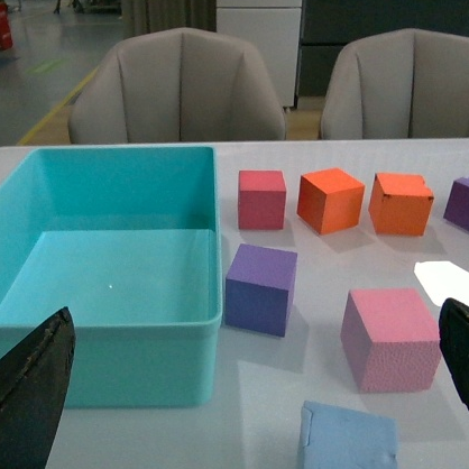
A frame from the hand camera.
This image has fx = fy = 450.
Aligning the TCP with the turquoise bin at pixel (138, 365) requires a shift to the left.
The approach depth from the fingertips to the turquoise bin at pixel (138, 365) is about 0.147 m.
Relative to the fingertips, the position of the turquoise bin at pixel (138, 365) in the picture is lower.
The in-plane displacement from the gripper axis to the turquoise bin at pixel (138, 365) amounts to 0.056 m to the left and 0.191 m down.
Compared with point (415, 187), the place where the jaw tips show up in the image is lower.
